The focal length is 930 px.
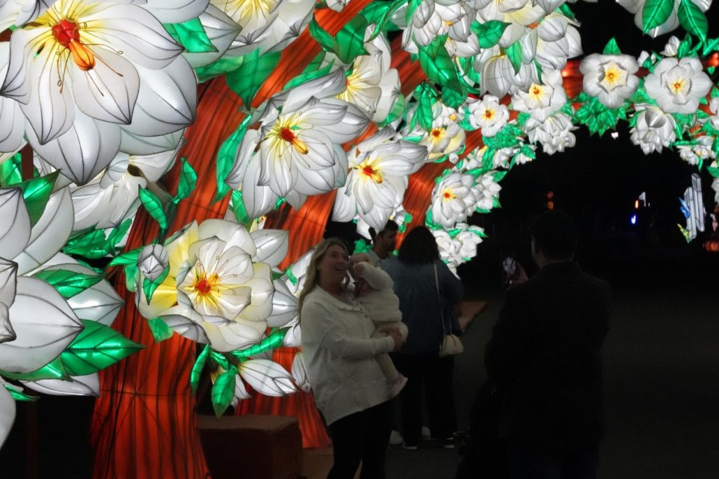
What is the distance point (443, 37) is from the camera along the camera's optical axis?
316cm

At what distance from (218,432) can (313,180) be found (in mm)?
3765

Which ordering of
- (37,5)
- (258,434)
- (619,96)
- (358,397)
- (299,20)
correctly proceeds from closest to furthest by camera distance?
(37,5) → (299,20) → (358,397) → (258,434) → (619,96)

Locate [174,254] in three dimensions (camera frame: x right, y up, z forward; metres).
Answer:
(-0.37, -0.03, 1.86)

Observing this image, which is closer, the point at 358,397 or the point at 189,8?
the point at 189,8

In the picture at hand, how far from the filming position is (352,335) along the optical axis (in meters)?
4.21

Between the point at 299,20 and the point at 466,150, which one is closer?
the point at 299,20

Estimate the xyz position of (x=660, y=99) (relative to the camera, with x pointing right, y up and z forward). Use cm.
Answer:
(199, 93, 614)

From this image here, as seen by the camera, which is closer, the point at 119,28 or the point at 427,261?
the point at 119,28

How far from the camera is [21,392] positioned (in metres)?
1.41

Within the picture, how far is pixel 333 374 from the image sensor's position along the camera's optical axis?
13.4 ft

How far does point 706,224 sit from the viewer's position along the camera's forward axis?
4135cm

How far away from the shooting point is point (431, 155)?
246 inches

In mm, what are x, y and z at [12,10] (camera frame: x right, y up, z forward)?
(-404, 267, 1084)

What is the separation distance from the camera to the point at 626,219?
4345cm

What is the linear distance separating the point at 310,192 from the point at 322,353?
94.1 inches

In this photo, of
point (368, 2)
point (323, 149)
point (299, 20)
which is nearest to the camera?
point (299, 20)

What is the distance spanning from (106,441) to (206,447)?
6.13 ft

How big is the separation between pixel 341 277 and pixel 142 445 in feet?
3.79

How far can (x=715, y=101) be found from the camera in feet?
25.3

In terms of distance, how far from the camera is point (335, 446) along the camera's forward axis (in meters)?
4.07

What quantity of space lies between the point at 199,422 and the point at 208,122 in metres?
2.58

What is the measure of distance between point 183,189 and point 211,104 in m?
1.26
